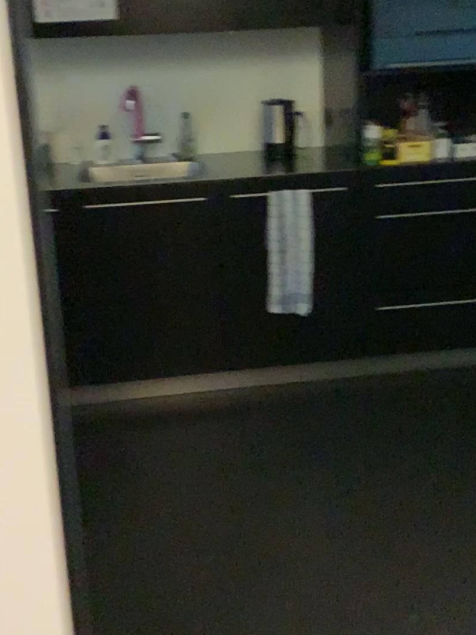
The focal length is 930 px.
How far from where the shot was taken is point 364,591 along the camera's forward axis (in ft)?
8.36

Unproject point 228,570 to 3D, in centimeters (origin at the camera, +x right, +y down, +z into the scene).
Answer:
(-3, 70, 267)

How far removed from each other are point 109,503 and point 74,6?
1.82 metres

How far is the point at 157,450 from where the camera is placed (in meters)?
3.37

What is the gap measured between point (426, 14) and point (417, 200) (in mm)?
715

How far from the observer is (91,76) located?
13.0ft

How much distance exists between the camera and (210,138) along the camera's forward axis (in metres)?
4.06

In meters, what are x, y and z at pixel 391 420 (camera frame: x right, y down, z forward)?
(0.57, 0.38, 3.51)

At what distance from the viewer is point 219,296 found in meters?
3.68

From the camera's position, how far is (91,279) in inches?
141

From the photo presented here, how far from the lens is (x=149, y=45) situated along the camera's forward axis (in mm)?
3846

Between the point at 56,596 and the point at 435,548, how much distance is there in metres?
2.05

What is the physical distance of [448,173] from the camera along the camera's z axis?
3648 millimetres

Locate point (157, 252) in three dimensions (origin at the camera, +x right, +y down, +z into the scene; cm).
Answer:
(-31, -25, 358)

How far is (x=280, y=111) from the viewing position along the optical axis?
4067mm
